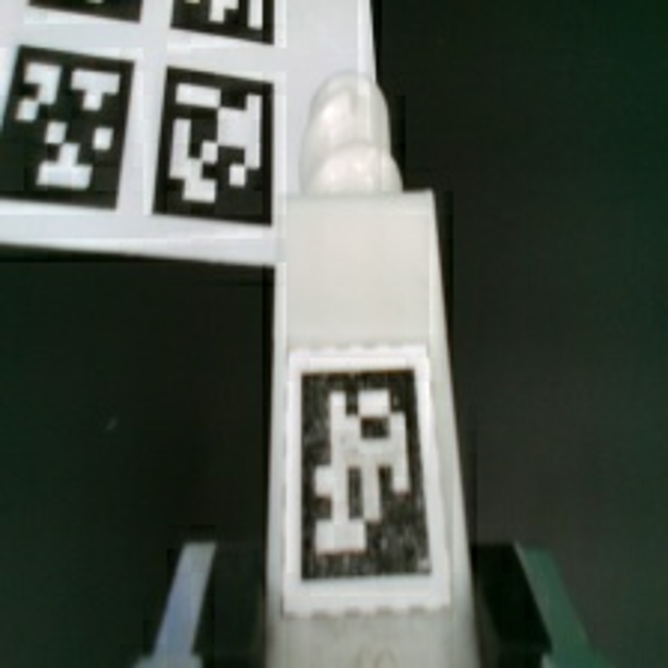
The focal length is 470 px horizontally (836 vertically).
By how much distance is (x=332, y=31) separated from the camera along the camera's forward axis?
0.782ft

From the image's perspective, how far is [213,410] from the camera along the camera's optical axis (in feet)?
0.557

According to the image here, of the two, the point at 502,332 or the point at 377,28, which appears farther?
the point at 377,28

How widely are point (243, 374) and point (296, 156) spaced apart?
0.066 m

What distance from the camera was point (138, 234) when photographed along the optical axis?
18.6cm

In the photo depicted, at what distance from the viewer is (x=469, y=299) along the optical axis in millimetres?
203

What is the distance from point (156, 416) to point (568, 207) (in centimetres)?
19.2

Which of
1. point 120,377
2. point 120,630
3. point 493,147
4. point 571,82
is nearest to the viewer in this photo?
point 120,630

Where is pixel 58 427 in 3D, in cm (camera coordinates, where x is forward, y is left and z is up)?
(15.9, 9.4, -1.9)

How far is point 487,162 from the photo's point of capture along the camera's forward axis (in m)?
0.229

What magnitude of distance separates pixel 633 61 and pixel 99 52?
0.284 meters

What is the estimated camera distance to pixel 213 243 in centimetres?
19.0

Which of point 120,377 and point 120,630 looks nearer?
point 120,630

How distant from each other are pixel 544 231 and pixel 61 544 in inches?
8.18

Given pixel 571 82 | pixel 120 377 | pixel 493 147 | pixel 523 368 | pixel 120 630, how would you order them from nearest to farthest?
pixel 120 630 → pixel 120 377 → pixel 523 368 → pixel 493 147 → pixel 571 82

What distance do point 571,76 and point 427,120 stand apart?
0.091 metres

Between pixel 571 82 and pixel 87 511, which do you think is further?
pixel 571 82

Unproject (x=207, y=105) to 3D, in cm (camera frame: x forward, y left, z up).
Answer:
(21.1, 5.9, 5.6)

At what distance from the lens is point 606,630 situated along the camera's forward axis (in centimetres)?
16.9

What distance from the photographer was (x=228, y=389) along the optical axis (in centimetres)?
17.3

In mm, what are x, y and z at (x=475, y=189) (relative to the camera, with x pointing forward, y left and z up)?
(223, -65, 37)

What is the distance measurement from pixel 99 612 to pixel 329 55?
0.168m

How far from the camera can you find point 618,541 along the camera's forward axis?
18.0cm
